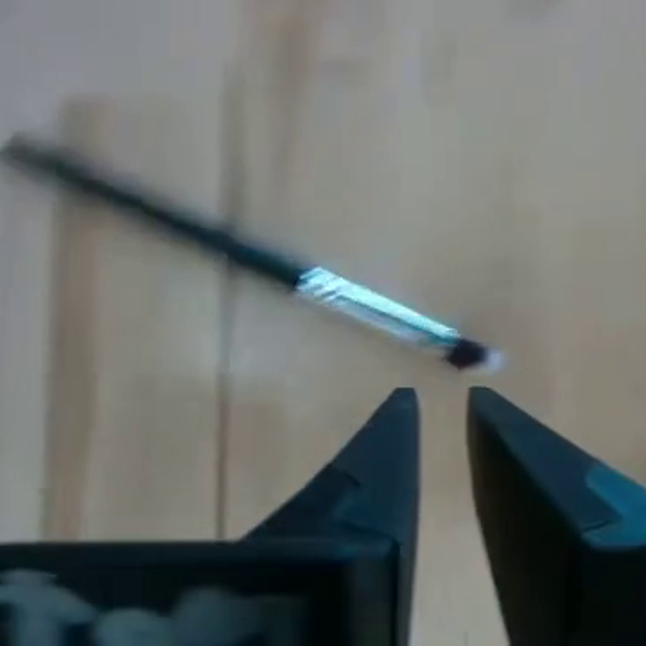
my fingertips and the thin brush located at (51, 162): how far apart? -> Approximately 12.9 centimetres
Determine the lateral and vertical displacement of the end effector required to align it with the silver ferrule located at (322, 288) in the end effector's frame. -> Left: 3.1 centimetres, up: 0.7 centimetres
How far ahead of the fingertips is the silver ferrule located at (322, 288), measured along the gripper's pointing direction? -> Approximately 5.8 centimetres
